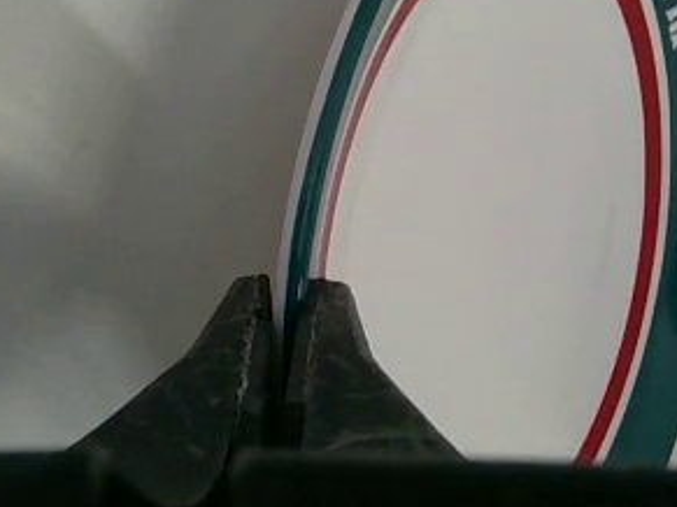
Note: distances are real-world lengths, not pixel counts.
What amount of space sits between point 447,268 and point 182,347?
69mm

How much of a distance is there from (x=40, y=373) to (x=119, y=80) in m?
0.05

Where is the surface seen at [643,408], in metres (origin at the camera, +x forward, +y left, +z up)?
(0.265, -0.087, -0.044)

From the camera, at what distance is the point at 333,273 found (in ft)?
0.59

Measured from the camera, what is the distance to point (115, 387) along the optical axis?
0.514 ft

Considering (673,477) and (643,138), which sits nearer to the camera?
(673,477)

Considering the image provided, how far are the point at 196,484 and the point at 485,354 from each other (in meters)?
0.16

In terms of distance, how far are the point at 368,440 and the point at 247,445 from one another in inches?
0.43

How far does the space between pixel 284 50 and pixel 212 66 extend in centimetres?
1.7

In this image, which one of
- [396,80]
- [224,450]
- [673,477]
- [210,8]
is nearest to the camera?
[673,477]

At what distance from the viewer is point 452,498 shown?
0.03 meters

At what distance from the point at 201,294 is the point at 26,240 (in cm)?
3.7

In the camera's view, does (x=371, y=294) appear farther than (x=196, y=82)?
Yes

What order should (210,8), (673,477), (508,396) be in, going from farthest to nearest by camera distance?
(508,396) → (210,8) → (673,477)

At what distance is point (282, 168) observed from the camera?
17.3 cm

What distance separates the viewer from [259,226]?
0.17m

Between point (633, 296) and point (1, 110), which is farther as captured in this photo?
point (633, 296)

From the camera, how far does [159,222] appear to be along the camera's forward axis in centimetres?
15.6

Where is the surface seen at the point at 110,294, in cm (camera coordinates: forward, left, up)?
(15.2, 3.8, -0.7)

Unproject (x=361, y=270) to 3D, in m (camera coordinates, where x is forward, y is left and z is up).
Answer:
(0.186, -0.005, -0.003)

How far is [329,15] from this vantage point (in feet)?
0.56

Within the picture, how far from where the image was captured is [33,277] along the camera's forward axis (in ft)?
0.46

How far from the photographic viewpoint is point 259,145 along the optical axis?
0.17m
